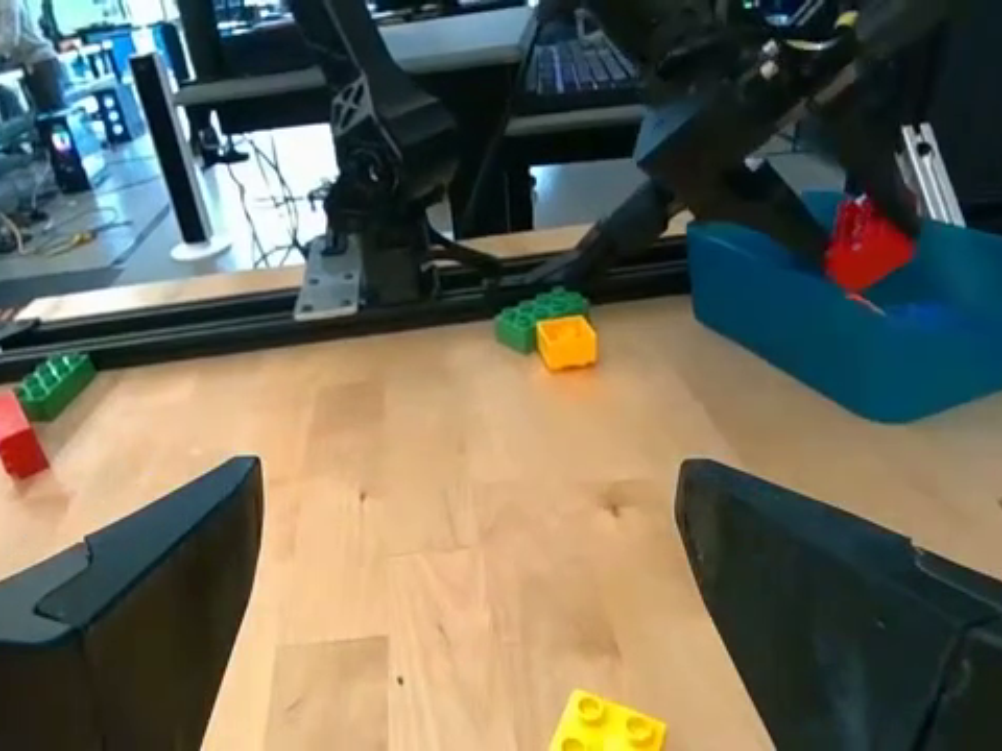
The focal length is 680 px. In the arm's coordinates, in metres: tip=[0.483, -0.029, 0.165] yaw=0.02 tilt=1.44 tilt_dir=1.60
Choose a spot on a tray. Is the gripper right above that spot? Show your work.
Tray: at (904, 336)
Going straight down, the gripper lands: below the image
Error right in the image ≈ 0.224 m
Error up in the image ≈ 0.216 m
Image right, in the arm's axes = (cos(yaw), sin(yaw)) = (cos(0.02), sin(0.02)) = (1.000, 0.020)
Image up, in the arm's axes = (-sin(yaw), cos(yaw)) = (-0.020, 1.000)
Move = error right × image right + error up × image up = 0.224 × (1.000, 0.020) + 0.216 × (-0.020, 1.000) = (0.220, 0.220) m
Target = tip + move = (0.483, -0.029) + (0.220, 0.220) = (0.703, 0.191) m
Distance to move = √(0.220² + 0.220²) = 0.311 m
Lined up (within 0.02 m)? 0.311 ≥ 0.02, so no
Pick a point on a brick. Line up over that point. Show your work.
Brick: at (867, 240)
Going straight down, the gripper lands: below the image
Error right in the image ≈ 0.219 m
Error up in the image ≈ 0.249 m
Image right, in the arm's axes = (cos(yaw), sin(yaw)) = (cos(0.02), sin(0.02)) = (1.000, 0.020)
Image up, in the arm's axes = (-sin(yaw), cos(yaw)) = (-0.020, 1.000)
Move = error right × image right + error up × image up = 0.219 × (1.000, 0.020) + 0.249 × (-0.020, 1.000) = (0.214, 0.253) m
Target = tip + move = (0.483, -0.029) + (0.214, 0.253) = (0.697, 0.224) m
Distance to move = √(0.214² + 0.253²) = 0.331 m
Lined up already (within 0.02 m)? 0.331 ≥ 0.02, so no
